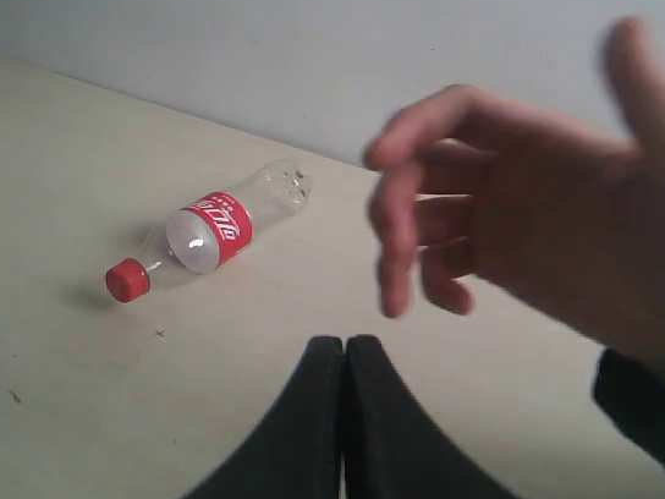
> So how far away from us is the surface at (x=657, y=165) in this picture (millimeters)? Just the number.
173
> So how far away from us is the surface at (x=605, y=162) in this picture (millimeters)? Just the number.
198
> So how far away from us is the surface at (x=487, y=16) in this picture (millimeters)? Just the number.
602
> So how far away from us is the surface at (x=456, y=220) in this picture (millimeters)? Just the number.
244
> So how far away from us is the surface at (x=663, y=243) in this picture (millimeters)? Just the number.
179
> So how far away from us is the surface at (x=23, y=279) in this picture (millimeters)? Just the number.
526
